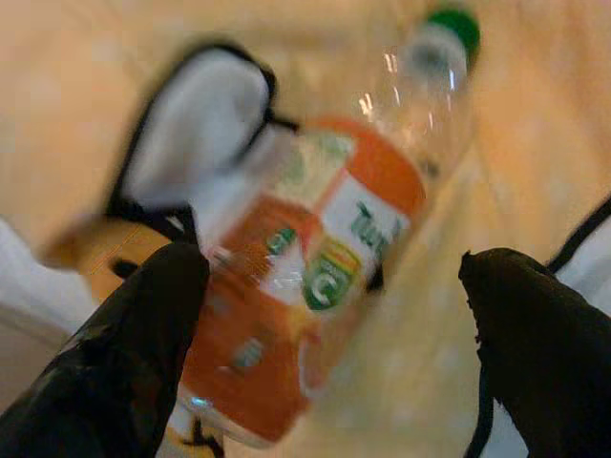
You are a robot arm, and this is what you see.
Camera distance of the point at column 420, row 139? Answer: From where the picture was taken, the point at column 420, row 139 is about 5.8 inches away.
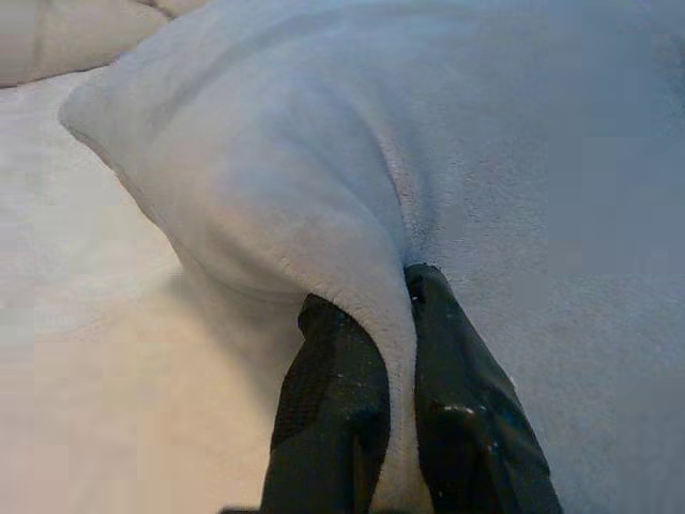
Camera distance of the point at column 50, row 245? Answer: From where the picture was taken, the point at column 50, row 245 is about 17.7 inches away.
